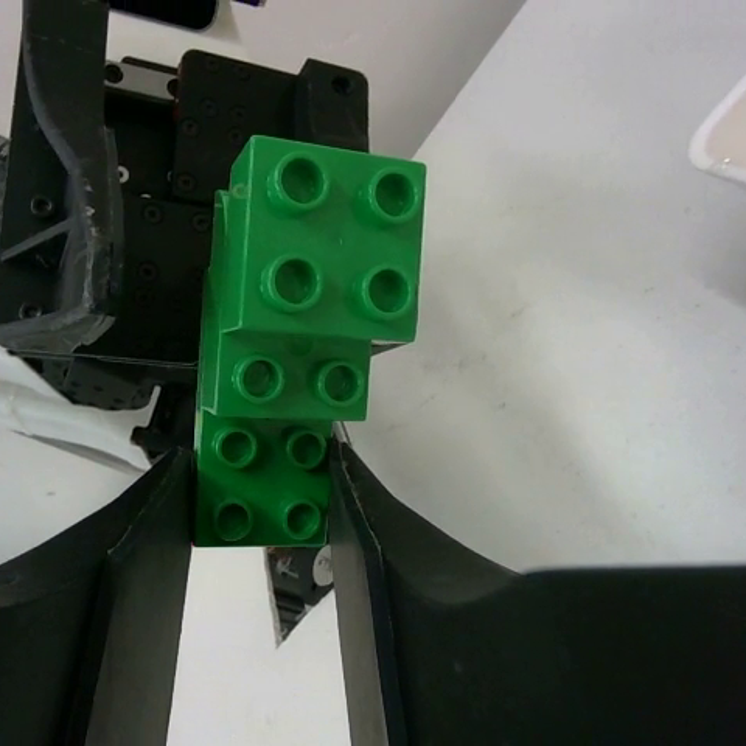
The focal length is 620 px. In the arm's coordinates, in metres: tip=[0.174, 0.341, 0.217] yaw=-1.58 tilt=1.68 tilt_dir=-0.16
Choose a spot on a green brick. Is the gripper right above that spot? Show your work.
Green brick: pixel (261, 467)
Going straight down, the gripper lands at: (702, 673)
Error right in the image ≈ 0.008 m, after correcting for the viewing angle (in raw pixels, the point is left of the landing spot)
Error up in the image ≈ -0.012 m, after correcting for the viewing angle (in raw pixels, the point is above the landing spot)
Image right, in the arm's axes = (cos(yaw), sin(yaw)) = (cos(-1.58), sin(-1.58)) = (-0.009, -1.000)
Image up, in the arm's axes = (-sin(yaw), cos(yaw)) = (1.000, -0.009)
Move = error right * image right + error up * image up = 0.008 * (-0.009, -1.000) + (-0.012) * (1.000, -0.009) = (-0.012, -0.008) m
Target = tip + move = (0.174, 0.341) + (-0.012, -0.008) = (0.162, 0.333) m
Length of the move = sqrt((-0.012)^2 + (-0.008)^2) = 0.014 m
Lined up (within 0.02 m)? 0.014 < 0.02, so yes
